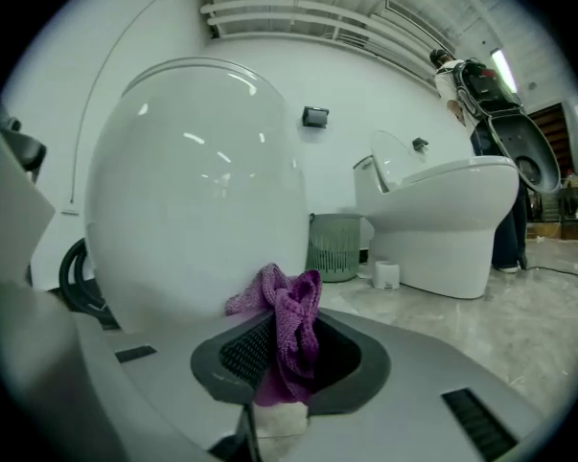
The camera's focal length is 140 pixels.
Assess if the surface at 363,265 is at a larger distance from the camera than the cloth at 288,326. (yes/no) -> yes
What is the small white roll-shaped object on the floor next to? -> It is on the floor next to the toilet.
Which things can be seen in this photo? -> A toilet, a purple cloth, a green bin, a small white roll, a black coiled hose, a gripper and a person are in view.
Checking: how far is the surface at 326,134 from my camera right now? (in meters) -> approximately 0.943m
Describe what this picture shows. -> A wide-angle view from a gripper holding a purple item in a white-walled room with a toilet, while a person stands in the background.
